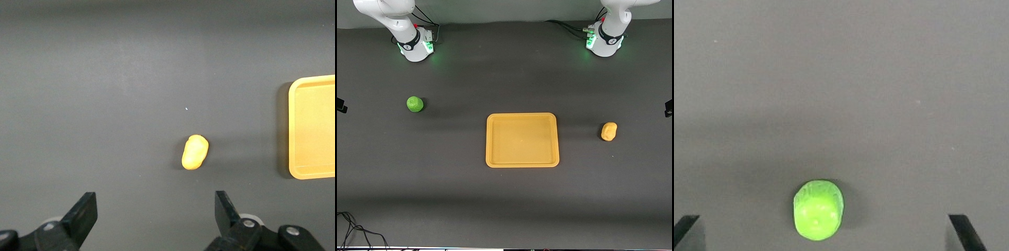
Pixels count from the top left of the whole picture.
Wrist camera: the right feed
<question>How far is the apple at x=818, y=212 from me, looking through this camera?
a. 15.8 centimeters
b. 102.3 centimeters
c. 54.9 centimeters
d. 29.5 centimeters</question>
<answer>c</answer>
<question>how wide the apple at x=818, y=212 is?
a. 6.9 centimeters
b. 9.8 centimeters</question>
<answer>a</answer>
